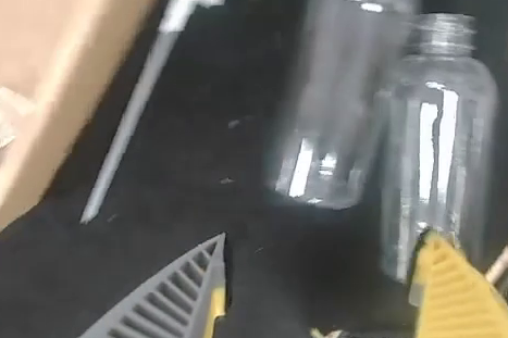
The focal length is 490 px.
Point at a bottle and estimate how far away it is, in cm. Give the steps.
Location: (440, 98)
Edges: (386, 148), (491, 148)
Size in pixels = 491 − 386 = 105 px
Physical size ≈ 4.9 cm
Depth = focal length × physical size / size in pixels = 490 × 4.9 / 105 = 22.9 cm
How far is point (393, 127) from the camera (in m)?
0.236
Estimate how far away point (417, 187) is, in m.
0.240
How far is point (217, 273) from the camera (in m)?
0.117
